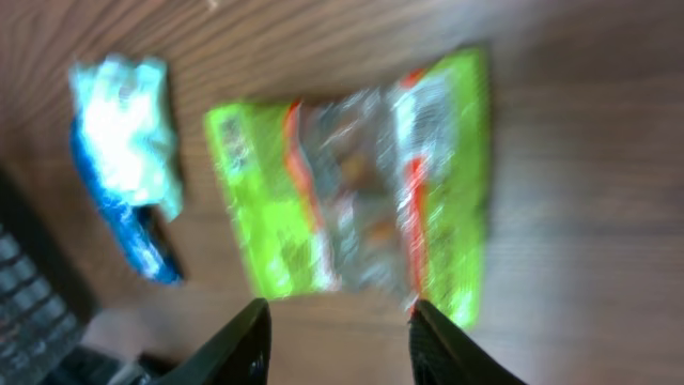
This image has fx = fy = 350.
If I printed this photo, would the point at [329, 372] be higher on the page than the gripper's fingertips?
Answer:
No.
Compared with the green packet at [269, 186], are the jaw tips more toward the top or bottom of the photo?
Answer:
Bottom.
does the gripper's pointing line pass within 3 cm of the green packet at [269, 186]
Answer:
No.
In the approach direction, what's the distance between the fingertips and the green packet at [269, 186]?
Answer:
~0.13 m.
